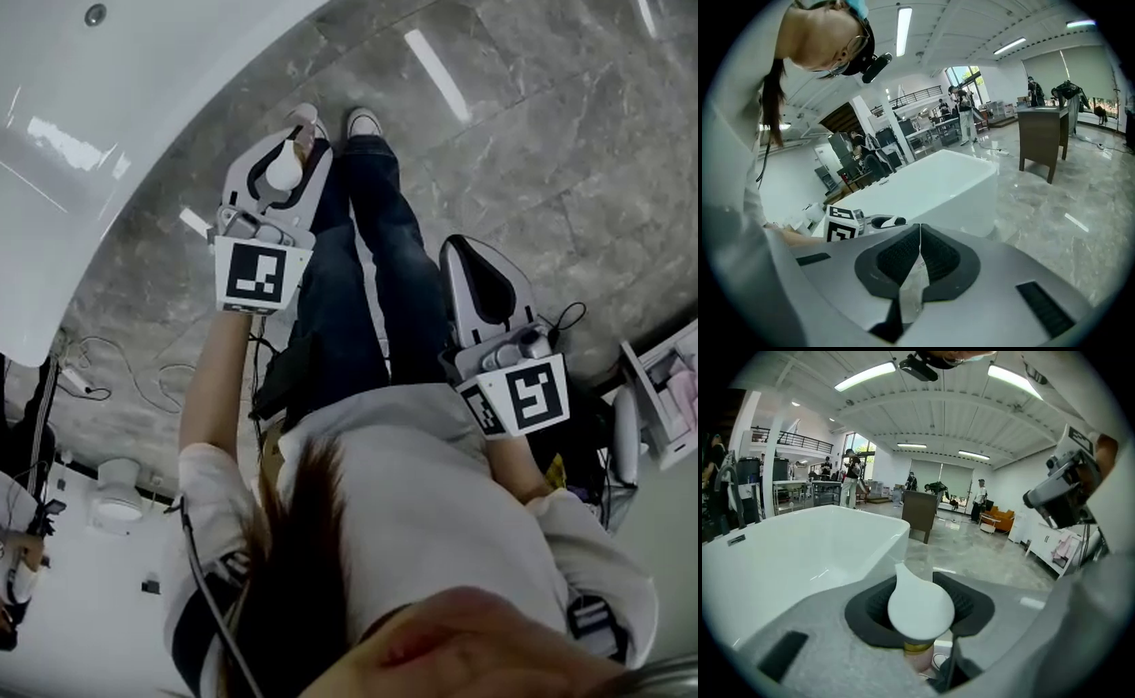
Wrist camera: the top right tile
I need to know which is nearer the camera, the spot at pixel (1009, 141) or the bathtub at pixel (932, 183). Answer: The bathtub at pixel (932, 183).
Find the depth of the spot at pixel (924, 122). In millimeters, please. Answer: 3541 mm.
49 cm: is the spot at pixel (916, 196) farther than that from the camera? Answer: Yes.
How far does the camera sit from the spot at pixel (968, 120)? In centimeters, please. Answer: 256.7 cm.
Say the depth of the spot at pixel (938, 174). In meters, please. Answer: 1.114 m.
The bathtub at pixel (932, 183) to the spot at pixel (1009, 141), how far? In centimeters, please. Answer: 223.5 cm.
